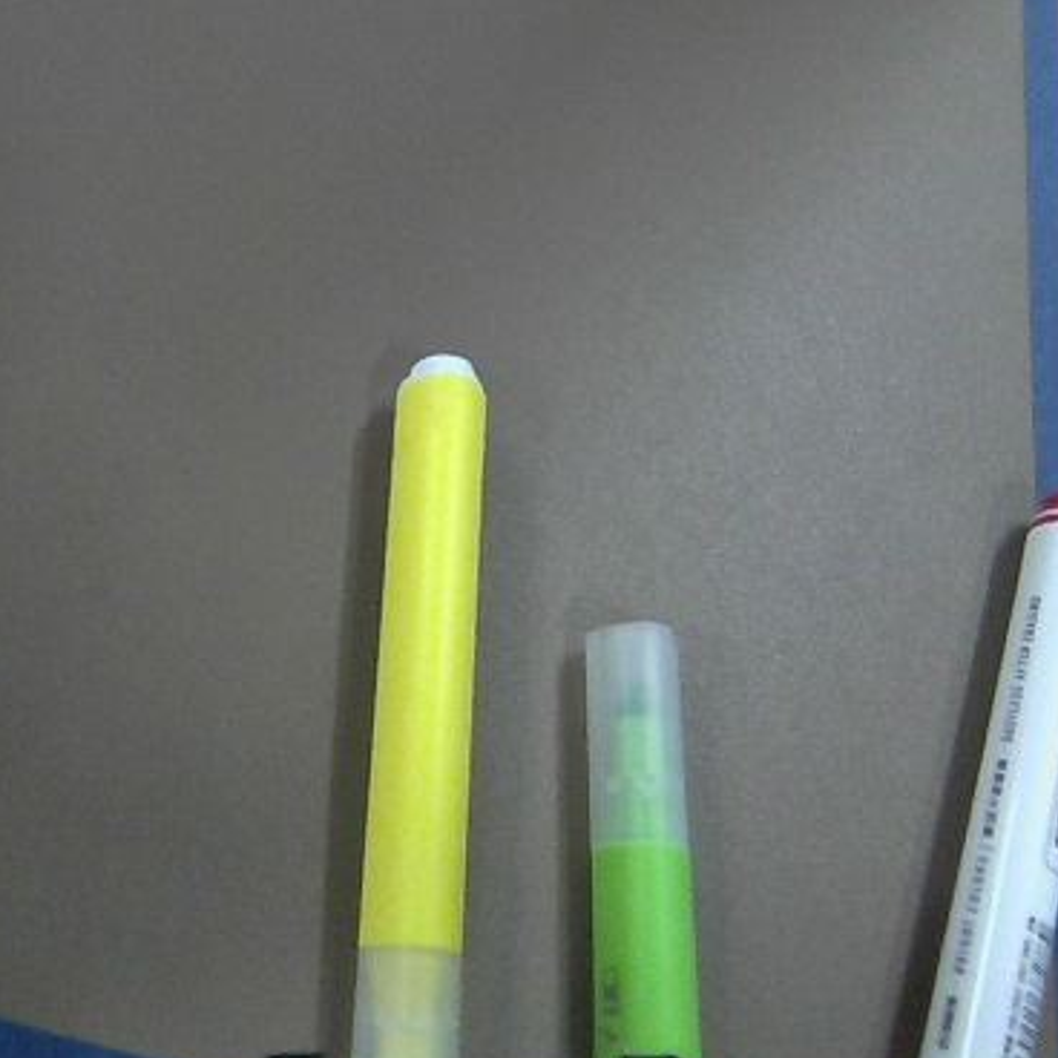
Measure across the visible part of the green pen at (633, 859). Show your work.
True size ~ 1.5 cm
Endpoints: (590, 861), (690, 857)
Apparent size = sqrt((690 - 590)**2 + (861 - 857)**2) = 100 px
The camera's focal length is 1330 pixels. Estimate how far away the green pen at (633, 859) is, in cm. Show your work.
Distance = focal length * true size / apparent size = 1330 * 1.5 / 100 = 19.9 cm
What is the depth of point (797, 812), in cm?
22.2
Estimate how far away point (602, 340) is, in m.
0.258
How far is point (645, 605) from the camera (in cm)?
23.4
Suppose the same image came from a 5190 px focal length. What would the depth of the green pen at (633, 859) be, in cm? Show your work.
Distance = focal length * true size / apparent size = 5190 * 1.5 / 100 = 77.8 cm
